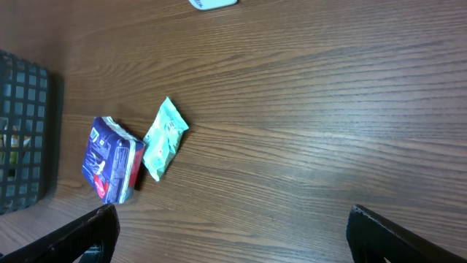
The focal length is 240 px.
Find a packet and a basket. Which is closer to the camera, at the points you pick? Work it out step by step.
Packet: pixel (163, 137), depth ≈ 42.0 cm
Basket: pixel (28, 116), depth ≈ 53.7 cm
Comparison: 42.0 < 53.7
Closer to the camera: packet
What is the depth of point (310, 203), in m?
0.33
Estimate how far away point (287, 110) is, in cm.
35.4
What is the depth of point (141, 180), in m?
0.47
